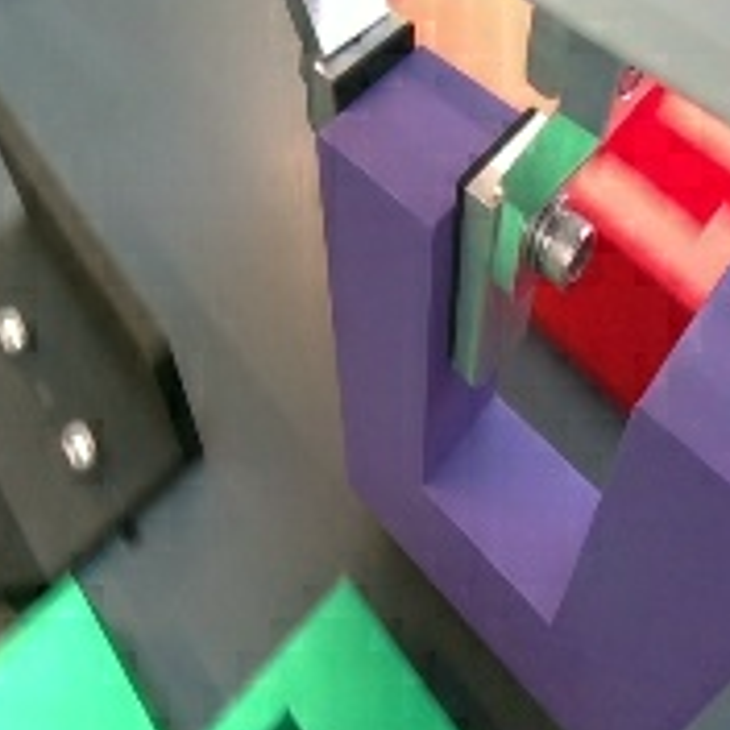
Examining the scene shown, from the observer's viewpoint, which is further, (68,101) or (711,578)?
(68,101)

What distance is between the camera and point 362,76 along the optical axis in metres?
0.14

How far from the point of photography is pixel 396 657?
0.16 m

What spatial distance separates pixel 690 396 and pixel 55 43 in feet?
1.10

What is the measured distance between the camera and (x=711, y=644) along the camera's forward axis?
0.11m

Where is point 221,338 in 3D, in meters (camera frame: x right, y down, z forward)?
(-0.054, -0.007, 0.249)

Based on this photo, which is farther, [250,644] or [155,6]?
[155,6]

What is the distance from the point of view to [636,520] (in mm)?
111

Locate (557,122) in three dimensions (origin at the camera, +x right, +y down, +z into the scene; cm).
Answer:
(3.4, -3.2, 11.6)

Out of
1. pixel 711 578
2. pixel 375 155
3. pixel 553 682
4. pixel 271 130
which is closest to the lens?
pixel 711 578

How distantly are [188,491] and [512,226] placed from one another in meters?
0.15

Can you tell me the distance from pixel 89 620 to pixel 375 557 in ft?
0.28

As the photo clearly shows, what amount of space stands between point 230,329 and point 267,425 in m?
0.04

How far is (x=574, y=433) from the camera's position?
0.749 ft

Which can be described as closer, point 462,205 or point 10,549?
point 462,205

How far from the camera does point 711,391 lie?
0.10 m

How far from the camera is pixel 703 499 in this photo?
0.10 metres

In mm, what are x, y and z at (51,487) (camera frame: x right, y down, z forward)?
(-103, 30, 215)

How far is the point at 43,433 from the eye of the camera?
22.4 cm

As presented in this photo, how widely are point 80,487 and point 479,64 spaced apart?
0.18m

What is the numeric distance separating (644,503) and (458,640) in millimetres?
100

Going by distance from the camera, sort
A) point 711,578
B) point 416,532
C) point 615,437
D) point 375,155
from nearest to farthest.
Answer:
point 711,578 < point 375,155 < point 416,532 < point 615,437

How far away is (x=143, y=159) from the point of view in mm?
296
